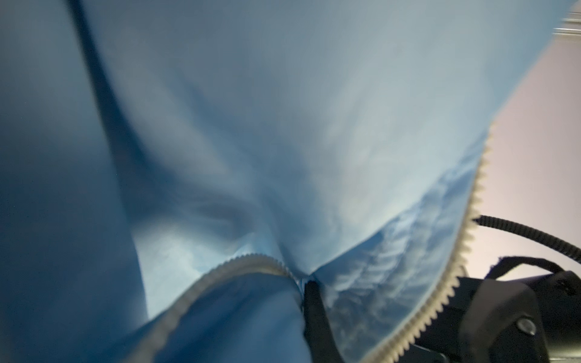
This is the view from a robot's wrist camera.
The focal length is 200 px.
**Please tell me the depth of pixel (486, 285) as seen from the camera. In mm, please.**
120 mm

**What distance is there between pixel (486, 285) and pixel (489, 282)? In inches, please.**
0.1 in

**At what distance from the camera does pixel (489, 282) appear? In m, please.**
0.120 m

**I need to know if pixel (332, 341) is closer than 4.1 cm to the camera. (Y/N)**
N

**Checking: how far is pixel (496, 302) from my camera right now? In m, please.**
0.114 m

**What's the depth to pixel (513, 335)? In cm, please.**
11.1 cm

